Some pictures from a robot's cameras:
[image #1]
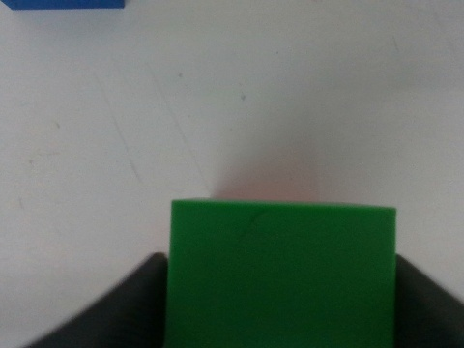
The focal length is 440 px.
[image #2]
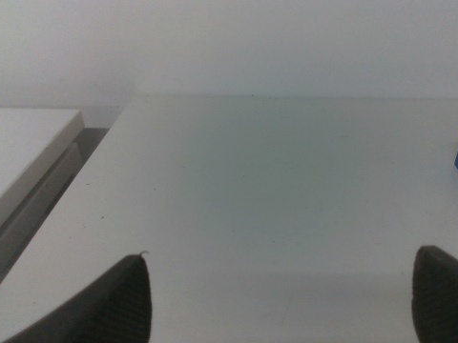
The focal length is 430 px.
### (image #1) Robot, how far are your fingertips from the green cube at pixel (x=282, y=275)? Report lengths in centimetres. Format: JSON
{"estimate_cm": 2.1}

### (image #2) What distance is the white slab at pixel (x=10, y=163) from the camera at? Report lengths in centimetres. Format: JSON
{"estimate_cm": 45.6}

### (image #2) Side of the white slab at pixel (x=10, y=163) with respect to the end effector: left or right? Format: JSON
{"estimate": "left"}

